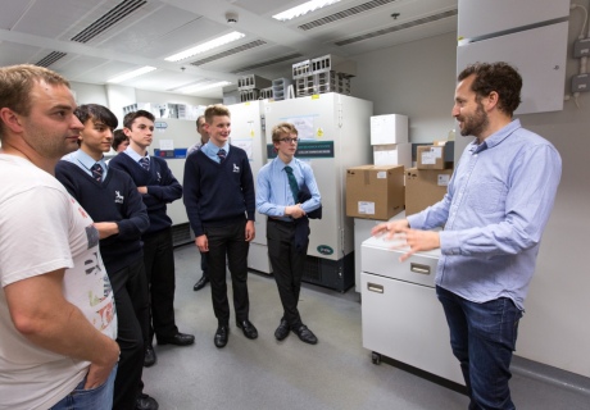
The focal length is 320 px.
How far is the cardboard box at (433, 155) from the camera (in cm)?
236.4
